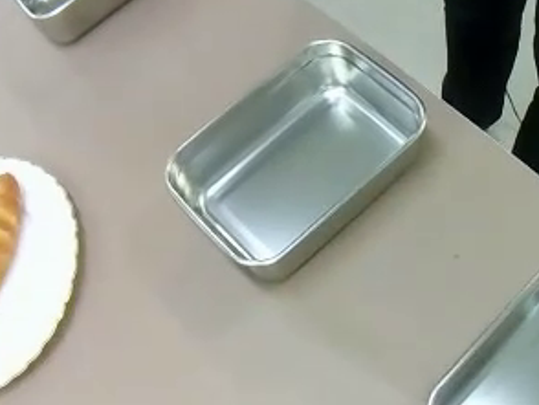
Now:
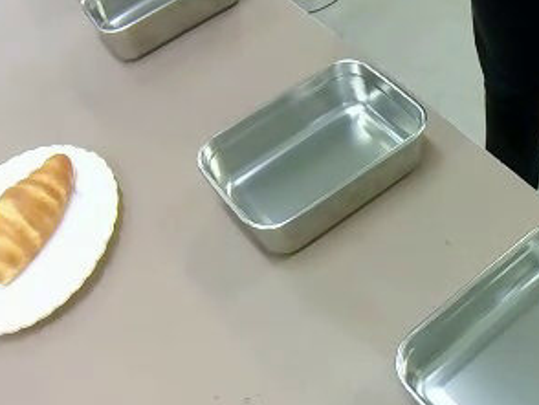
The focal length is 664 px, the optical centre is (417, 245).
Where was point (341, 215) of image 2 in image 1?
[336, 228]
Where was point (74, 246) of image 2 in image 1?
[36, 285]
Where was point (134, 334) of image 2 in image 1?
[121, 384]
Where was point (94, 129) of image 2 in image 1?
[36, 132]
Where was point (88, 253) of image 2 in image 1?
[54, 296]
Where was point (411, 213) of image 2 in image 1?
[413, 218]
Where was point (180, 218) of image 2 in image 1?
[151, 240]
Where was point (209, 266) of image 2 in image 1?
[193, 297]
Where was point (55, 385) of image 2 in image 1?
out of view
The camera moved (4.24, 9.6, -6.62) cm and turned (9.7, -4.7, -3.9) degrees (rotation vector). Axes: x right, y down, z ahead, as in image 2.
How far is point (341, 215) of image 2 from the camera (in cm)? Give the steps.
Match in image 1: (336, 228)
Lens distortion: small
With the camera's turn undone = (336, 228) rotated by (-9.7, 4.7, 3.9) degrees = (388, 337)
Disparity in y = 337 − 215 = 122 px
Pixels from centre = 337 − 245 = 92 px
Depth = (focal length × move down − pixels from centre × move ahead) ÷ disparity = (664 × 9.6 − 92 × (-6.62)) ÷ 122 = (6374.4 − (-609.04)) ÷ 122 = 6983.44 ÷ 122 = 57.2 cm
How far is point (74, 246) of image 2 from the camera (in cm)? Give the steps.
Match in image 1: (36, 285)
Lens distortion: too large to triangulate
Depth by eye ≈ 56.7 cm
